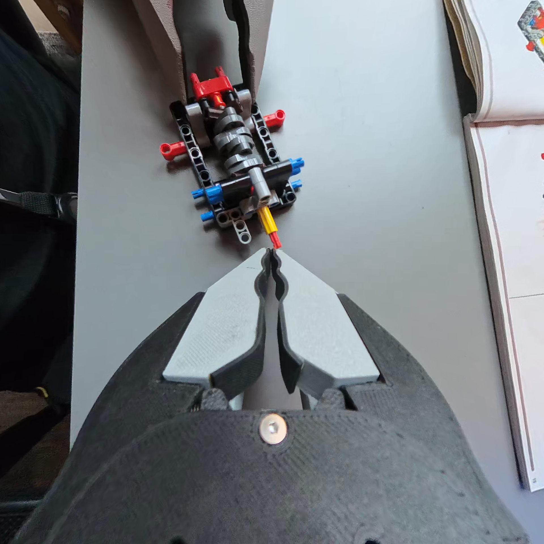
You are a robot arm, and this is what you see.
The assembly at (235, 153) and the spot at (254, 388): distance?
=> Roughly 14.9 cm.
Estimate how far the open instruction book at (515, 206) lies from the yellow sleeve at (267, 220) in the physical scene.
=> Roughly 18.5 cm.
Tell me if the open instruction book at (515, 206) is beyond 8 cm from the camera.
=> Yes.
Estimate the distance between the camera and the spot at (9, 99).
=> Roughly 16.0 cm.
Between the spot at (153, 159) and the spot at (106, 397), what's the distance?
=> Roughly 15.3 cm.
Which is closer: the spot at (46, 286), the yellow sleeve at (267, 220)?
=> The yellow sleeve at (267, 220).
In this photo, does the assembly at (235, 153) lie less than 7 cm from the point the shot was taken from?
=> No.
